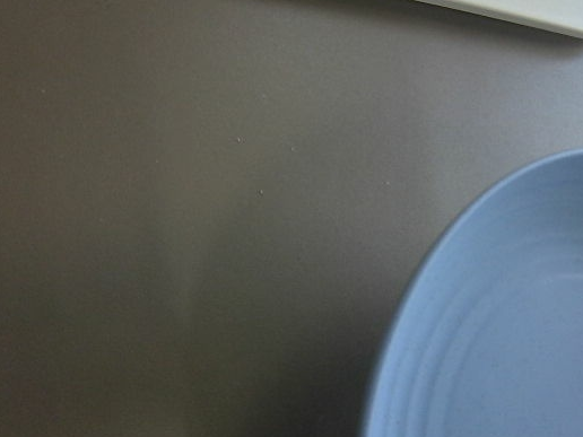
Prompt: does pixel [58, 356] sit further than 10 centimetres away from the lens
(yes/no)
Response: Yes.

Prompt: What's the camera's distance to pixel [381, 3] in centimetres? Write numbers in words.
Response: Twenty-five centimetres.

Prompt: Depth check: is pixel [25, 400] in front of pixel [349, 130] from the camera's point of view? (yes/no)
Response: Yes.

Prompt: How far is pixel [285, 66] located from pixel [58, 356] in centimetres? Write numbers in words.
Response: Fourteen centimetres.

